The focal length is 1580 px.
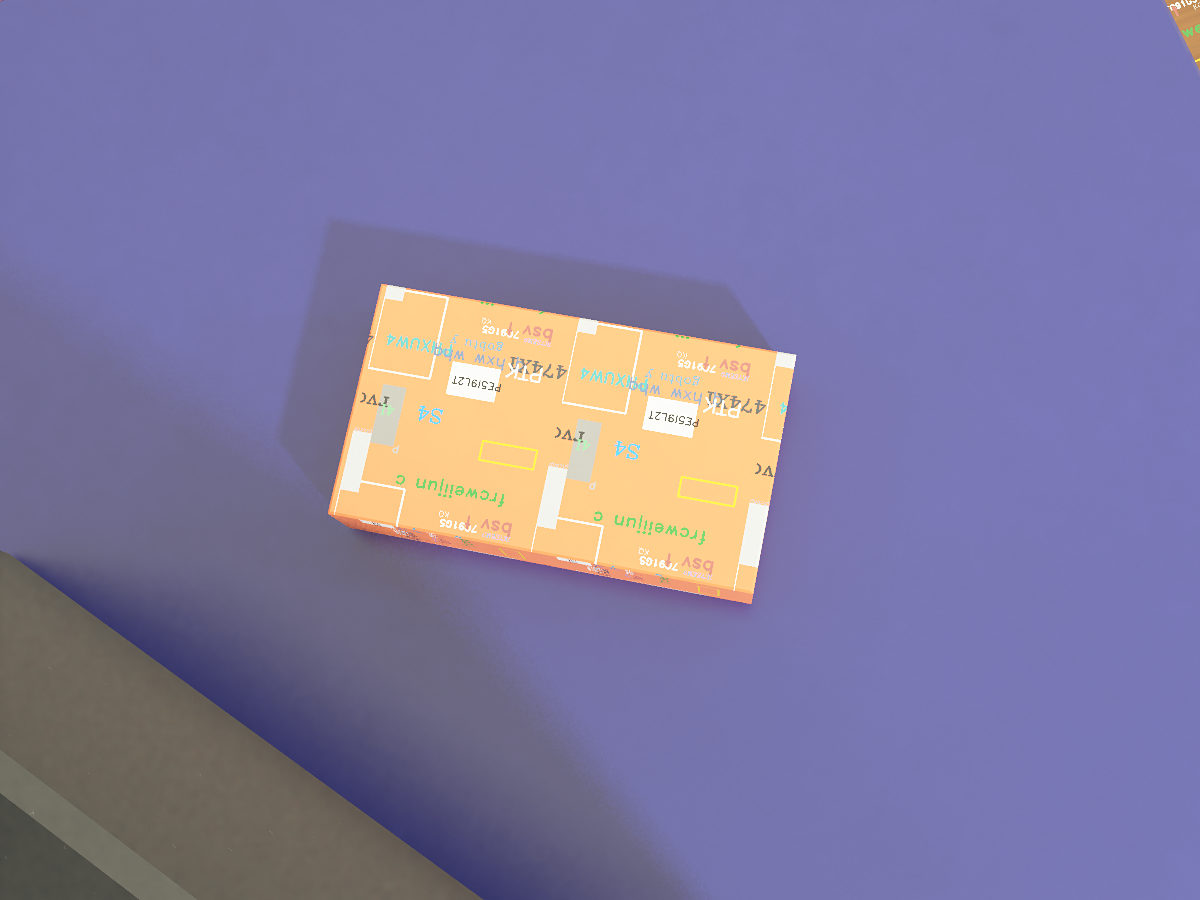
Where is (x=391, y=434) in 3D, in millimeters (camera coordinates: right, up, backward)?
(-69, 5, -520)

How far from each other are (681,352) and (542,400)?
0.159 feet

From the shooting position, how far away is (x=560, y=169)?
568 millimetres

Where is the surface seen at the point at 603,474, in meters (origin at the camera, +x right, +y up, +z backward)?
(0.001, -0.008, -0.511)

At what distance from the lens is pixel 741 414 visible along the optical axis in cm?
51.2

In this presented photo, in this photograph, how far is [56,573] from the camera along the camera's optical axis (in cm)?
55.2

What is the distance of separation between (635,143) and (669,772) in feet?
0.73

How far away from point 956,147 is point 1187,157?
0.08 m

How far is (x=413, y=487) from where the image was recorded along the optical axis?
515 mm

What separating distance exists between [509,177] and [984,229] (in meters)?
0.17

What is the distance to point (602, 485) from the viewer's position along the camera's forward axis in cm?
51.1

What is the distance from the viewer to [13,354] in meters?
0.57

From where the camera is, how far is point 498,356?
0.52 m

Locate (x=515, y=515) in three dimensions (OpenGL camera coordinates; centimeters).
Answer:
(-2.7, -2.1, -51.1)

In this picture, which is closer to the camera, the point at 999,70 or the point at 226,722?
the point at 226,722

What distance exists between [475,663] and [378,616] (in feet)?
0.12

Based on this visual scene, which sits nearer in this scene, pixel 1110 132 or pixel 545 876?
pixel 545 876

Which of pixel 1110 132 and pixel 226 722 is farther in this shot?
pixel 1110 132

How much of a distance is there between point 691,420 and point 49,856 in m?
0.26

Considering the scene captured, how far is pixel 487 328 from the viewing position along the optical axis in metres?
0.52

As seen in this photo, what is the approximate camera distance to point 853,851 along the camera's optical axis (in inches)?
20.16
